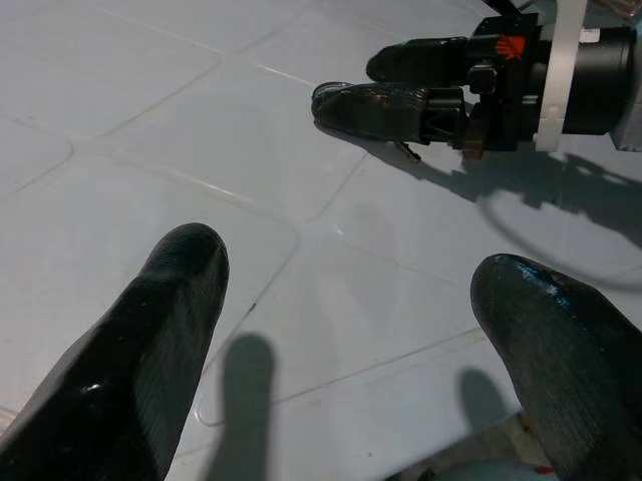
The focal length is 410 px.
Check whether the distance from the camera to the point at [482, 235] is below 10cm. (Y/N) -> N
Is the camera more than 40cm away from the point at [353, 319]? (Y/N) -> N
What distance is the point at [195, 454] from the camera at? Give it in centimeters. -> 12.4cm, roughly.
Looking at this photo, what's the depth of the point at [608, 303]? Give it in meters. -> The camera is 0.072m from the point at [608, 303].
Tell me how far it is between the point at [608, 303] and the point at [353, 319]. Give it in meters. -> approx 0.103m
